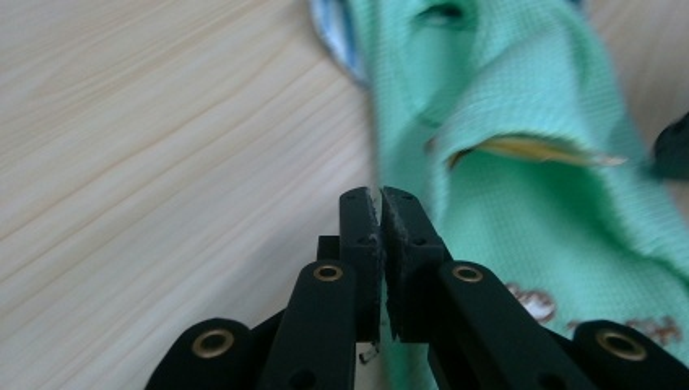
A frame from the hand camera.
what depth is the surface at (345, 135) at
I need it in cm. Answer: Its depth is about 15.1 cm.
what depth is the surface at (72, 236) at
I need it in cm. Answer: Its depth is about 12.1 cm.
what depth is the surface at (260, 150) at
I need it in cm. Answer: Its depth is about 14.4 cm.
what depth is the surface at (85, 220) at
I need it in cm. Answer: Its depth is about 12.4 cm.
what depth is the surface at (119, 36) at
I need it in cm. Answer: Its depth is about 16.3 cm.
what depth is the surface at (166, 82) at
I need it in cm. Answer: Its depth is about 15.4 cm.
